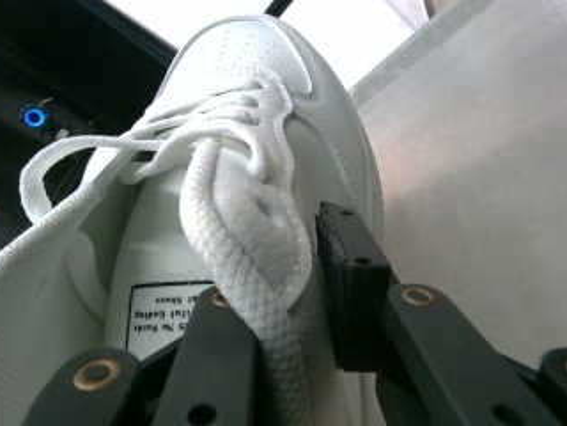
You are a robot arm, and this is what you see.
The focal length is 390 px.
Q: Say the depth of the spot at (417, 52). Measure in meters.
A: 0.255 m.
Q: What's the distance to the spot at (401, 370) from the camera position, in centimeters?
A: 6.9 cm.
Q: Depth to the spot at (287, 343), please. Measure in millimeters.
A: 70 mm.
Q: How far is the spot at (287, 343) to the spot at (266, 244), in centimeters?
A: 2.2 cm.
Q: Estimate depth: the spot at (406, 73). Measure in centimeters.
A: 26.7 cm.
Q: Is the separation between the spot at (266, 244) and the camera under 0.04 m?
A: No.
